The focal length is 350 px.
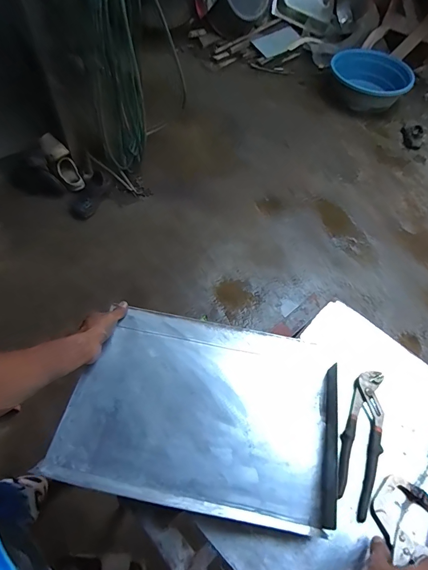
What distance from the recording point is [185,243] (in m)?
2.16

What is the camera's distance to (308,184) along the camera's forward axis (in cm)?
221.4

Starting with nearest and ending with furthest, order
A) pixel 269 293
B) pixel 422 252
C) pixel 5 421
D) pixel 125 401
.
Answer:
pixel 125 401, pixel 5 421, pixel 269 293, pixel 422 252

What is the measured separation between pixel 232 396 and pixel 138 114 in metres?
1.88

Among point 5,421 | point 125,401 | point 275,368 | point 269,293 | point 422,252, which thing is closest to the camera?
point 125,401

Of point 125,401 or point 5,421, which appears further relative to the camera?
point 5,421

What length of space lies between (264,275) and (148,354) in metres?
1.26

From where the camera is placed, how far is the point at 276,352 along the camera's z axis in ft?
2.31

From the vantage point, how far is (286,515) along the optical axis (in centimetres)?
54.8

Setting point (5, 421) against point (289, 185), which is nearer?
point (5, 421)

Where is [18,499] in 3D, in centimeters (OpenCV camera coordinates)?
(-39.8, 43.9, 72.1)

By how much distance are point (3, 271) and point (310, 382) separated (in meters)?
1.47

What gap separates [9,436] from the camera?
4.394 ft

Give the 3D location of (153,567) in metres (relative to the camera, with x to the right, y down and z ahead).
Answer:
(-0.201, 0.936, 1.168)

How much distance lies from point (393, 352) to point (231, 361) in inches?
13.28

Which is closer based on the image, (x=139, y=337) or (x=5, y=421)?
(x=139, y=337)

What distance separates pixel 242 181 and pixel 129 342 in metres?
1.71

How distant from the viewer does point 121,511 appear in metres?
1.24

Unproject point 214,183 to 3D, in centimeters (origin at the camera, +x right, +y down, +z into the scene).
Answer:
(0.4, -62.4, 216.9)

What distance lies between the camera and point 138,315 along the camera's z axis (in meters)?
0.73

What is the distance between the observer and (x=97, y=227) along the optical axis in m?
1.99

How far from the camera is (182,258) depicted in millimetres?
2212

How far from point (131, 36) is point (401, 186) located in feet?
6.12
